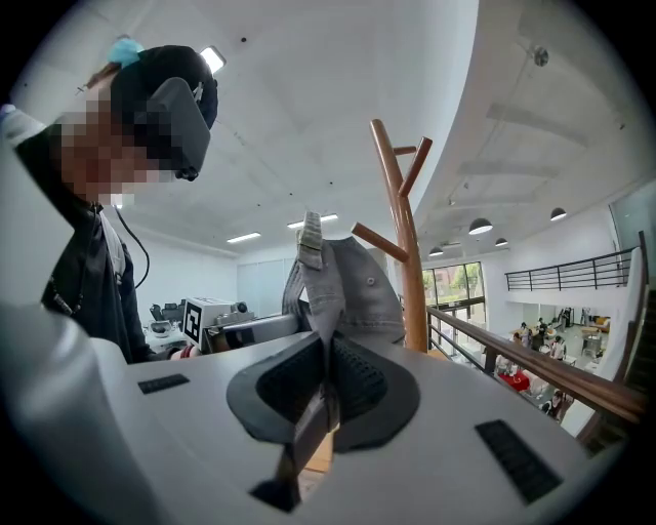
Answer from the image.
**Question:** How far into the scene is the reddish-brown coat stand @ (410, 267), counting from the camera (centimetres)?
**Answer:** It's 20.3cm away.

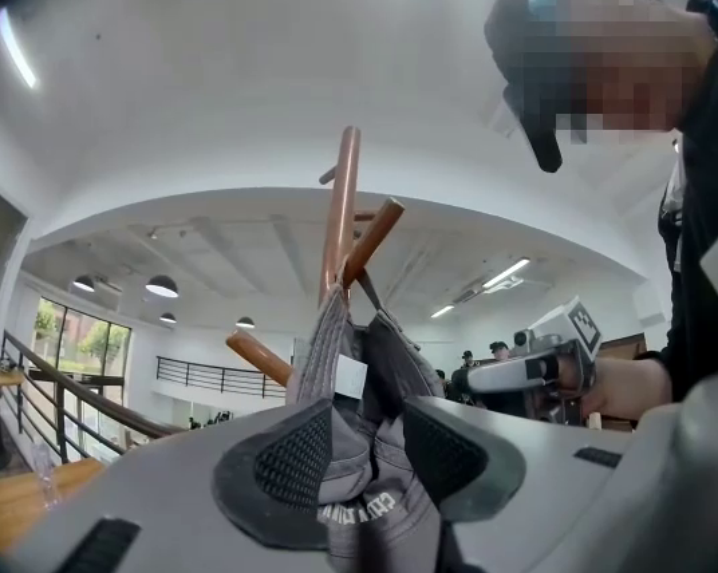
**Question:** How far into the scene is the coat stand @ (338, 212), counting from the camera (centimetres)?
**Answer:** It's 23.5cm away.

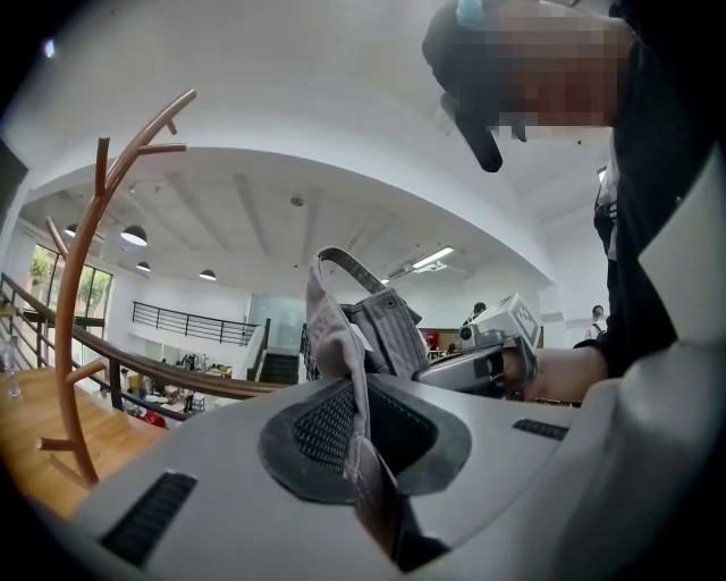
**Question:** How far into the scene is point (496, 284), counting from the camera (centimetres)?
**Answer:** It's 332.5cm away.

